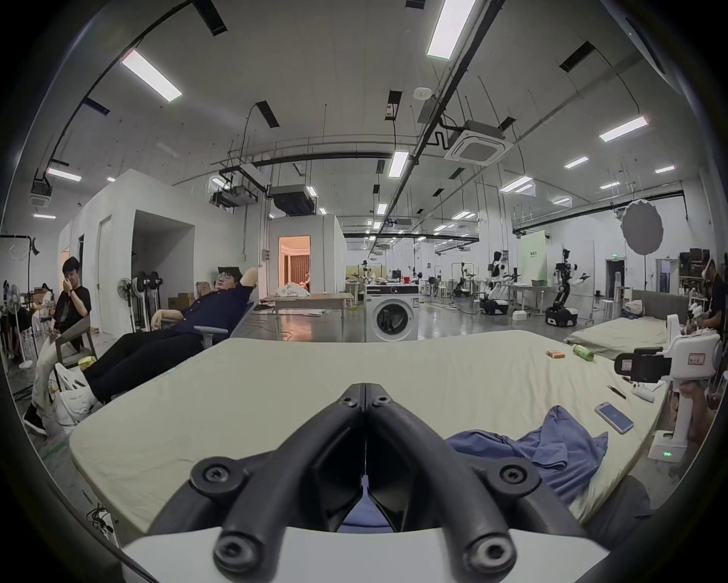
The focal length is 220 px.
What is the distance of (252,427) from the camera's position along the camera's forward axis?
1.409 feet

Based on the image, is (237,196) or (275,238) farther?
(275,238)

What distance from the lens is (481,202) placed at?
668.6cm

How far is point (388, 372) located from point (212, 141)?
7987 millimetres

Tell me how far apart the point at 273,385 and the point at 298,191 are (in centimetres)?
592.4

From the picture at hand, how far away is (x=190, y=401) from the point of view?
46.7 centimetres

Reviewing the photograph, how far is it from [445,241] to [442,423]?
8998 millimetres

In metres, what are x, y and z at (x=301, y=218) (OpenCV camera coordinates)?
(-2.189, -2.578, 7.016)

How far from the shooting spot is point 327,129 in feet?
16.745

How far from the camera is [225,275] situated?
1.632 meters

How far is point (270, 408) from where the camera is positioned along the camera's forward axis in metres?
0.523

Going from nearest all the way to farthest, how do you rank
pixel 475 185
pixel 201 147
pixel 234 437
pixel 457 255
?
pixel 234 437 < pixel 201 147 < pixel 475 185 < pixel 457 255

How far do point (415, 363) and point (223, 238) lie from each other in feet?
21.903

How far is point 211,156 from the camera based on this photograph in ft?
16.499

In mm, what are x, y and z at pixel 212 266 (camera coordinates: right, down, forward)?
(-4229, -716, 4987)

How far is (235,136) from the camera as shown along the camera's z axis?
4.667 metres

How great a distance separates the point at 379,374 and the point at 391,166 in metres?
4.731

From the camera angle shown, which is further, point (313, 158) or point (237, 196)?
point (237, 196)

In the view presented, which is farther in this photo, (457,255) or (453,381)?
(457,255)

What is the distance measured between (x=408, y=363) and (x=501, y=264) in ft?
16.132

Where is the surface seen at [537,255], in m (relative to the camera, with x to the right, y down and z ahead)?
(4.464, -0.939, 4.333)

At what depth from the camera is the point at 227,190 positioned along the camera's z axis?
16.517 feet

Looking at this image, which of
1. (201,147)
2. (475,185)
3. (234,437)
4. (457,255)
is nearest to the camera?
(234,437)
